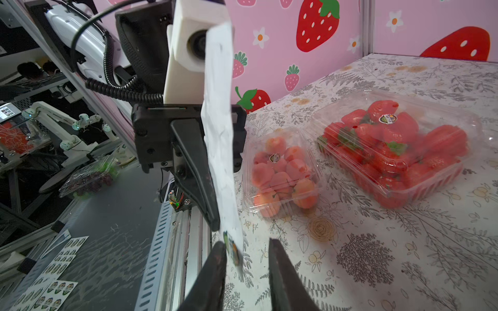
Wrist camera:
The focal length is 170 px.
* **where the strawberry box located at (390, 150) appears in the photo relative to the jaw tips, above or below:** Above.
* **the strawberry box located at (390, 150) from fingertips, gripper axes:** Right 203mm; down 20mm; forward 161mm.
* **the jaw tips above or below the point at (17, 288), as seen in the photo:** Above.
